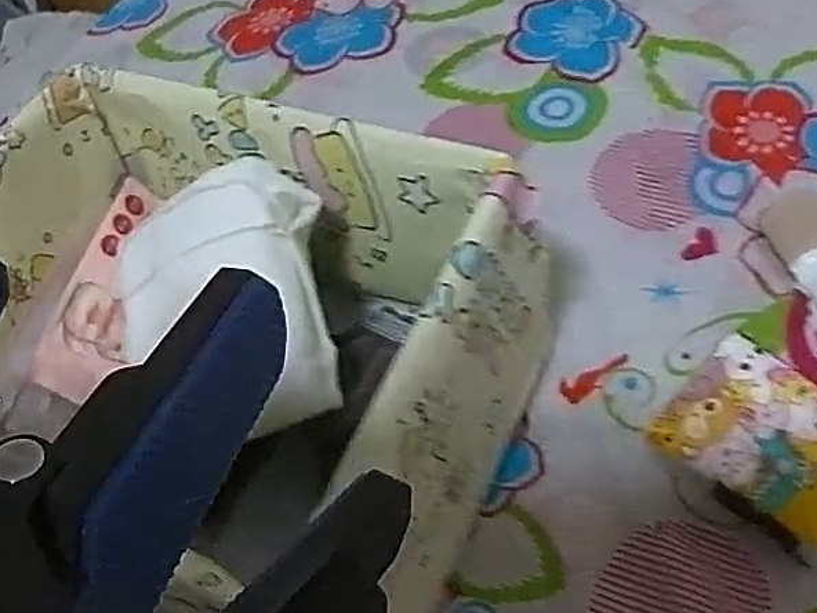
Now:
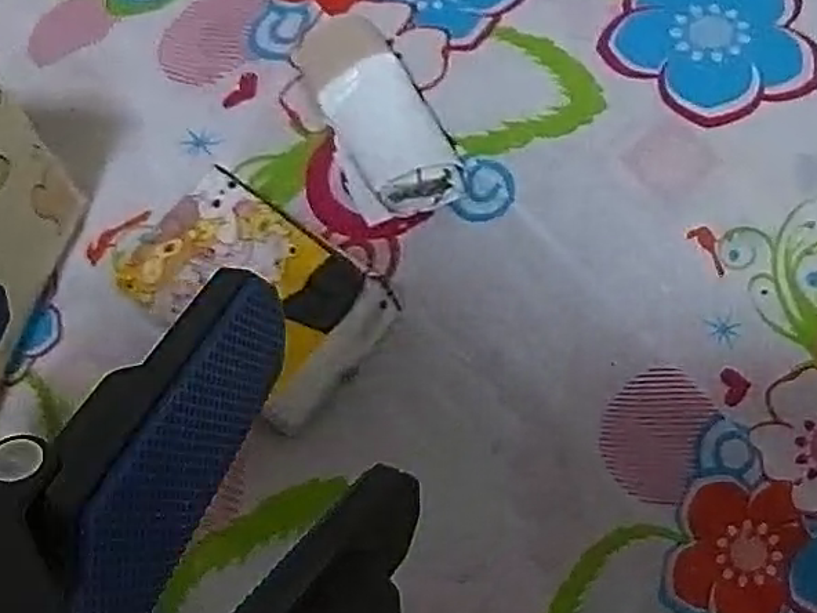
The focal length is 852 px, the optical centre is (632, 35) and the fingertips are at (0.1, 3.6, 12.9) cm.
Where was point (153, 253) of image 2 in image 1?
[693, 410]
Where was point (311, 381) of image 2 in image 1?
out of view
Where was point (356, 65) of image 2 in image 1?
out of view
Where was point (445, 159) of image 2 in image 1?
out of view
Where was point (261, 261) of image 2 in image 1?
[800, 422]
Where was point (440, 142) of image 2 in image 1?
out of view
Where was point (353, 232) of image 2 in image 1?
out of view
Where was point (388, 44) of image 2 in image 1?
out of view
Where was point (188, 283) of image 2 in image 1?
[741, 442]
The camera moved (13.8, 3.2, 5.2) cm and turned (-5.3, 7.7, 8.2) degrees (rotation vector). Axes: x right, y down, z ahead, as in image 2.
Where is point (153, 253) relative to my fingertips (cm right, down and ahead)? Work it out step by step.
Same point in image 1: (693, 410)
Lens distortion: too large to triangulate
Depth ≈ 21.3 cm
Right of the camera ≈ -13.9 cm
Down from the camera ≈ 6.3 cm
From the fingertips = (right, down, depth) − fingertips = (-13.9, 6.3, 21.3) − (0.1, 3.6, 12.9) = (-14.0, 2.7, 8.4) cm
Would closing now pinch that exact spot? no
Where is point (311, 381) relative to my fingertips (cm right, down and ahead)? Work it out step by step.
Same point in image 1: out of view, so can't triangulate
Depth ≈ 19.2 cm
Right of the camera ≈ -8.1 cm
Down from the camera ≈ 8.8 cm
From the fingertips = (right, down, depth) − fingertips = (-8.1, 8.8, 19.2) − (0.1, 3.6, 12.9) = (-8.2, 5.2, 6.3) cm
Would closing now pinch that exact spot? no
